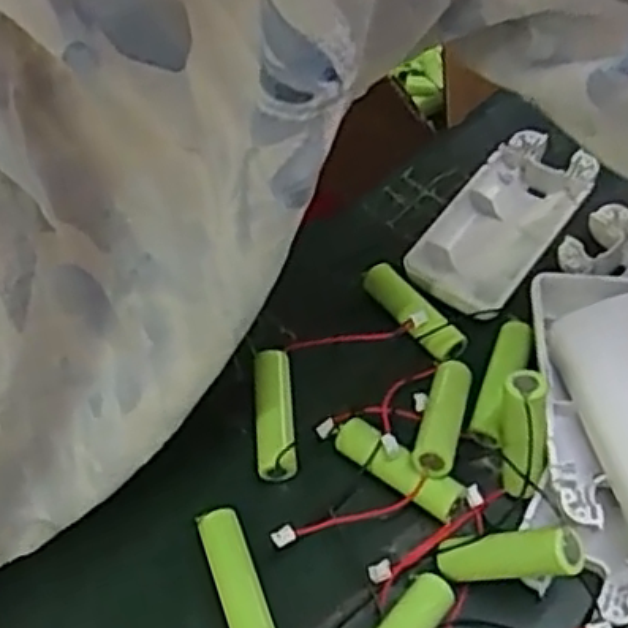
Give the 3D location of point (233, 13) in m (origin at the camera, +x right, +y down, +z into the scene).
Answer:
(-0.019, -0.071, 0.211)

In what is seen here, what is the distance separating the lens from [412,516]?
0.33 meters

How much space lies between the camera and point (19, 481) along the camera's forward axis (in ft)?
0.94

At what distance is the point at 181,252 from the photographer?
9.81 inches

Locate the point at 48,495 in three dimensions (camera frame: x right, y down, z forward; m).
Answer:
(-0.084, 0.058, 0.289)

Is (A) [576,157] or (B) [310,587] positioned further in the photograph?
(A) [576,157]

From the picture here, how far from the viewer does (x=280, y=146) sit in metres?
0.20

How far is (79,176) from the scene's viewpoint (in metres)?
0.24

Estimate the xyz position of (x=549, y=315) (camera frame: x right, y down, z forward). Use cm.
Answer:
(8.6, 0.1, 32.8)

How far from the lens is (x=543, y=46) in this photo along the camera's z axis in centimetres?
24.8

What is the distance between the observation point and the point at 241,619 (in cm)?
30.4

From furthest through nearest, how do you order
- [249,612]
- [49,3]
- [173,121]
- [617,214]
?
[617,214] → [249,612] → [173,121] → [49,3]

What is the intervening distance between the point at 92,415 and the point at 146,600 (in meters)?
0.09

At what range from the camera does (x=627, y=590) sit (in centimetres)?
29.4

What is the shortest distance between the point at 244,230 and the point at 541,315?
0.14 meters

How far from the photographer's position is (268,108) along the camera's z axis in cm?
20.1

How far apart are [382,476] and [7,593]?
141 millimetres

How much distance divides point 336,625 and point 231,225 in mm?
153

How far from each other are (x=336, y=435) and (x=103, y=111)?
159mm

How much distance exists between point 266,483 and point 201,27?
0.593ft

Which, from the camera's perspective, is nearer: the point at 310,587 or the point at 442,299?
the point at 310,587

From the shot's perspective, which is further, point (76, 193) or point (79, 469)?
point (79, 469)

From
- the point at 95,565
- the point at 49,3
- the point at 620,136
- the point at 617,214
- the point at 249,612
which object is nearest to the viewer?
the point at 49,3
